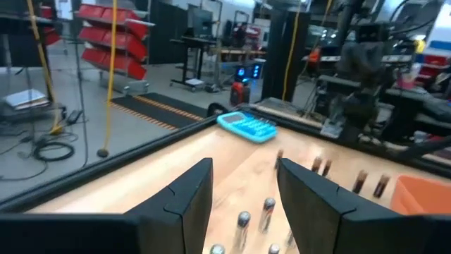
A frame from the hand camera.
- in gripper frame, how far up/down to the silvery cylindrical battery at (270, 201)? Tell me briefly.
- It's 14.1 centimeters down.
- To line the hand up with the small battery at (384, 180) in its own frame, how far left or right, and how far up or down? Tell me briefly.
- Move 29.2 centimeters right and 18.6 centimeters down.
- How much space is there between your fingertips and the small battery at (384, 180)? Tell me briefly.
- I'd put it at 44.6 centimeters.
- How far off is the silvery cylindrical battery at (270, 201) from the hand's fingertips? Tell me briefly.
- 21.8 centimeters in a straight line.
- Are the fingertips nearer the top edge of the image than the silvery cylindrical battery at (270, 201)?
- Yes.
